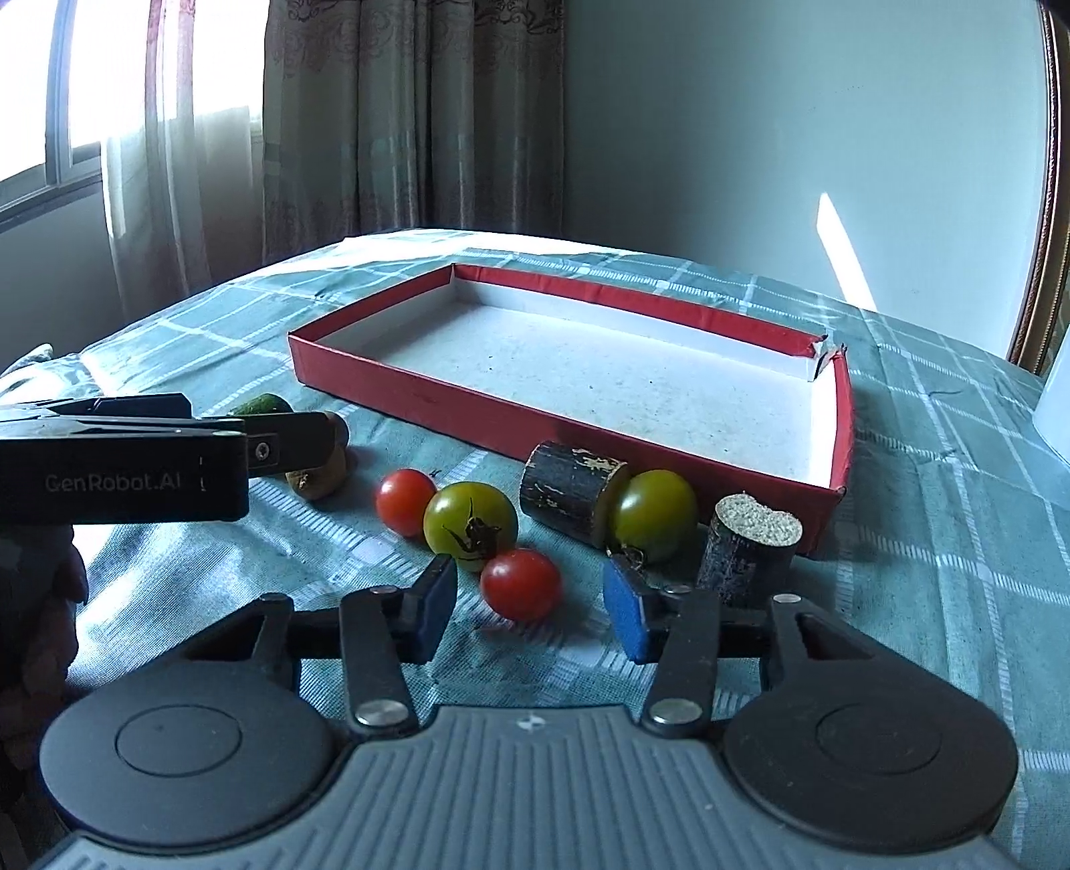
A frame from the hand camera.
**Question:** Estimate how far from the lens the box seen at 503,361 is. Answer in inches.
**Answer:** 12.9 in

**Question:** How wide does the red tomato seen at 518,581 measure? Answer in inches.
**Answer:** 1.1 in

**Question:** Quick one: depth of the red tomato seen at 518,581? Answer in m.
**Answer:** 0.157 m

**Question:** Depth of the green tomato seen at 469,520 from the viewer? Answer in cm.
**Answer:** 17.1 cm

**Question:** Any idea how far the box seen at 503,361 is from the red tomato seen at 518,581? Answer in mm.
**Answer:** 198 mm

